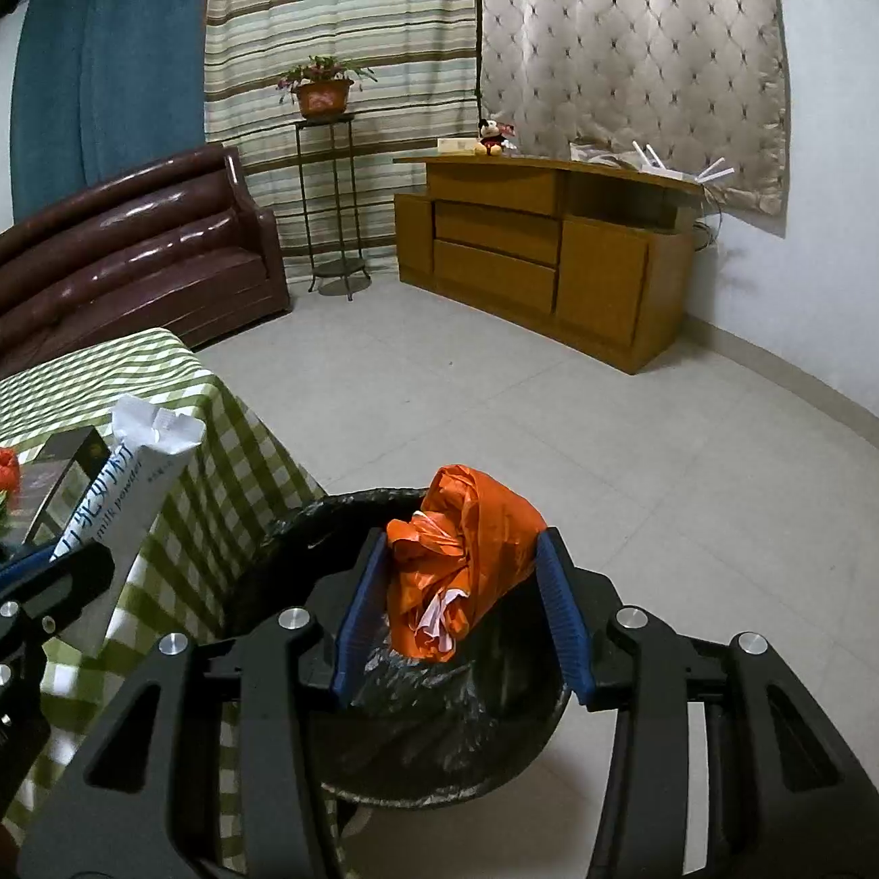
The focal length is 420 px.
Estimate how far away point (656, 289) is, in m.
1.142
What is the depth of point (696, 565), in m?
0.737
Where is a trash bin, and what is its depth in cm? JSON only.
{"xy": [437, 756], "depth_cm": 20.7}
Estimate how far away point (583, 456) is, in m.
1.010
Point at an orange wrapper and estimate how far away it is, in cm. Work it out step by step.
Position in the image: (458, 561)
Opposite edges: (389, 623), (513, 491)
Size in the image = sqrt((513 - 389)^2 + (623 - 491)^2) = 181 px
True size ≈ 4.5 cm
Depth = focal length * true size / size in the image = 420 * 4.5 / 181 = 10.4 cm
